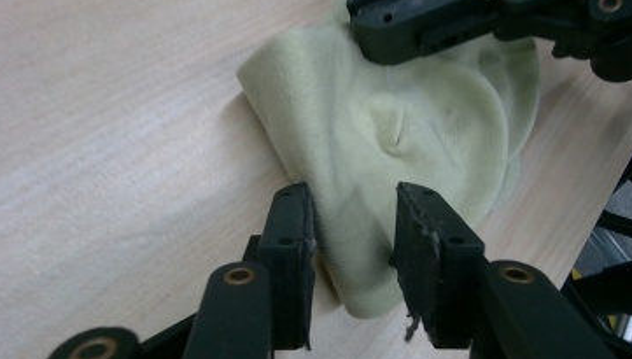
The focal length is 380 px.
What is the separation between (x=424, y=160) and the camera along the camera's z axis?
0.375 ft

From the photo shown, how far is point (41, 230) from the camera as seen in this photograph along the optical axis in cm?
9.3

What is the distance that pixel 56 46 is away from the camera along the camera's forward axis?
0.351 ft

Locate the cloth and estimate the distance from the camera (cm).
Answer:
(391, 135), 11.4 cm

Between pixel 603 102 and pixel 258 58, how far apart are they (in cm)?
21.4

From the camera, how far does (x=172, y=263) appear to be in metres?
0.102

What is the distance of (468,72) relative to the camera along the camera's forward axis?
0.133 meters

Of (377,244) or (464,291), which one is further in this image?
(377,244)

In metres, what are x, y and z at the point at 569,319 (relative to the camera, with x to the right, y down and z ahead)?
(0.036, 0.020, 0.053)

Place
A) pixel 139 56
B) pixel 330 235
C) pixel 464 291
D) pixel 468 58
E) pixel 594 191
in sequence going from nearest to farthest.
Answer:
pixel 464 291
pixel 330 235
pixel 139 56
pixel 468 58
pixel 594 191

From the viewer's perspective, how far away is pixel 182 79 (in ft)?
0.389

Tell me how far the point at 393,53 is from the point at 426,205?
55mm

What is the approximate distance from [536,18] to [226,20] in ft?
0.318

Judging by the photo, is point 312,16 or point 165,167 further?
point 312,16

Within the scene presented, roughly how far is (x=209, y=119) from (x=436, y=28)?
0.076 meters

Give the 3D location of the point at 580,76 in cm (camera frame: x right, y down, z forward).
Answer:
(14.9, -5.8, 21.1)

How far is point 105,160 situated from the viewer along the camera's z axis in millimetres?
103

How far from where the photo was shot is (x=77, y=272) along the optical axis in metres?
0.093
